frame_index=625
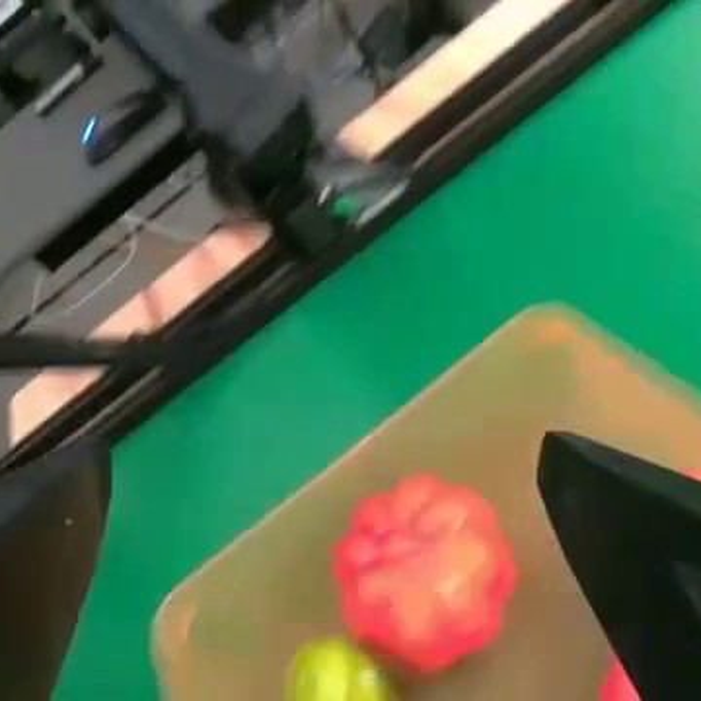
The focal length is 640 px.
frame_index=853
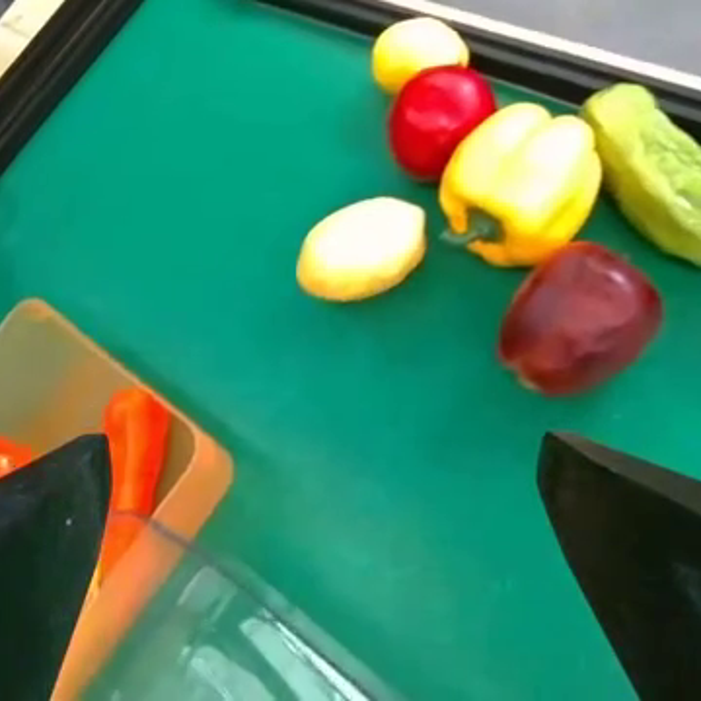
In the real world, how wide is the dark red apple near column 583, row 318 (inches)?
3.0 inches

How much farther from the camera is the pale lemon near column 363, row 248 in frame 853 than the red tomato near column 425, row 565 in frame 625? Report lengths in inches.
4.0 inches

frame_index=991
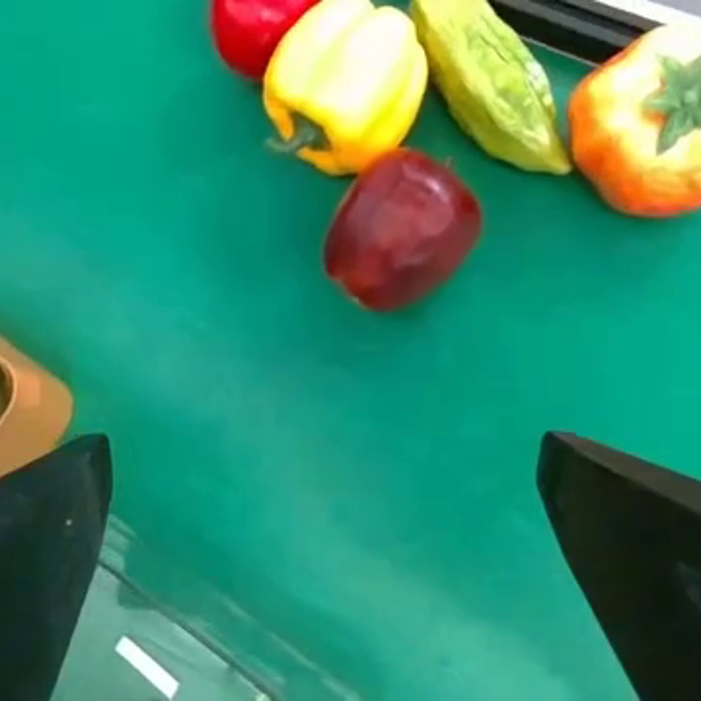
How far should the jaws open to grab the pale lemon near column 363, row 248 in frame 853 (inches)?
2.2 inches

